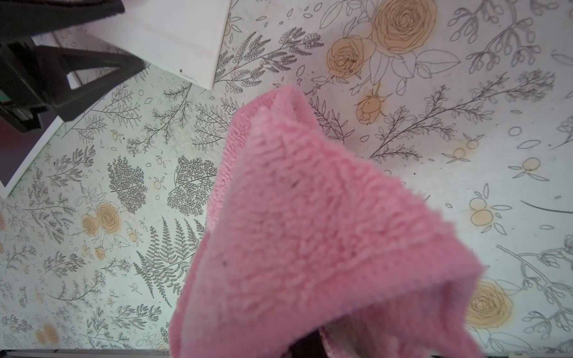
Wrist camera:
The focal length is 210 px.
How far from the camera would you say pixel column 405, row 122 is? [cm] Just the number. 16.3
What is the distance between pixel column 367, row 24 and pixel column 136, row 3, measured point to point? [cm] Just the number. 21.2
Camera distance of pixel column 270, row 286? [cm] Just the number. 5.8
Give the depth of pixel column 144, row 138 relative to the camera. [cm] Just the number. 22.2
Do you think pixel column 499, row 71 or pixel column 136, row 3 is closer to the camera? pixel column 499, row 71
